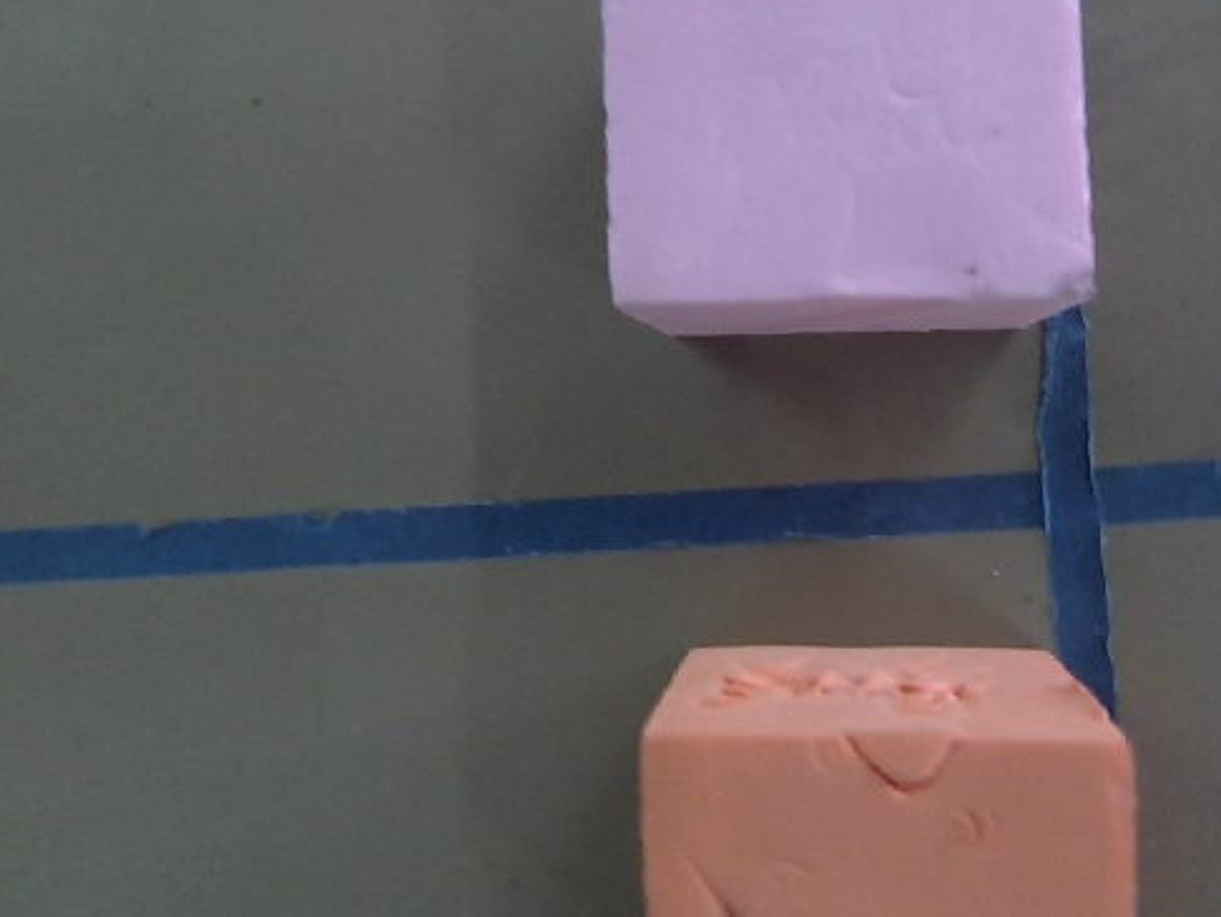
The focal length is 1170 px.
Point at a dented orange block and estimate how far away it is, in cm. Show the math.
Pixel: (817, 780)
Opposite edges: (641, 781), (1131, 781)
Size in pixels = 1131 - 641 = 490 px
Physical size: about 6.3 cm
Depth = focal length * physical size / size in pixels = 1170 * 6.3 / 490 = 15.0 cm
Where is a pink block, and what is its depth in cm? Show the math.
Pixel: (845, 61)
Opposite edges: (606, 102), (1080, 76)
Size in pixels = sqrt((1080 - 606)^2 + (102 - 76)^2) = 475 px
Physical size: about 6.3 cm
Depth = focal length * physical size / size in pixels = 1170 * 6.3 / 475 = 15.5 cm
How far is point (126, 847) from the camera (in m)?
0.215
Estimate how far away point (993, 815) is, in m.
0.149
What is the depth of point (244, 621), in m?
0.217
